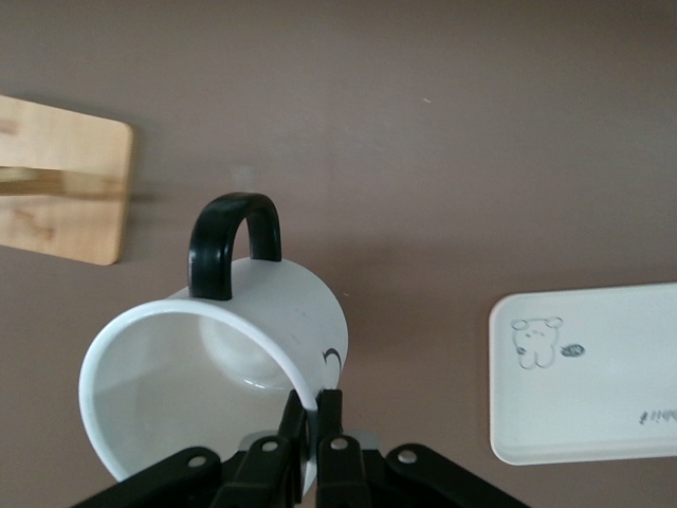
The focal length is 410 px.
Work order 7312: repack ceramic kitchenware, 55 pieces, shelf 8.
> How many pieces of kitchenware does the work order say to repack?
55 pieces
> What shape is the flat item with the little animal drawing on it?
It is a rectangle with rounded corners.
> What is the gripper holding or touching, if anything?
The rim of a white mug
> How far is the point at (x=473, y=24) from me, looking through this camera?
42.7 centimeters
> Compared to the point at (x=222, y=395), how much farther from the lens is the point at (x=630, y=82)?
22.1 centimeters
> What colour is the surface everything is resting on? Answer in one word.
Brown
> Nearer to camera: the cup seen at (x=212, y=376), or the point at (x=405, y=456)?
The point at (x=405, y=456)
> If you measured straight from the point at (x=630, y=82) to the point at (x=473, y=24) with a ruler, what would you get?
18.2 centimeters
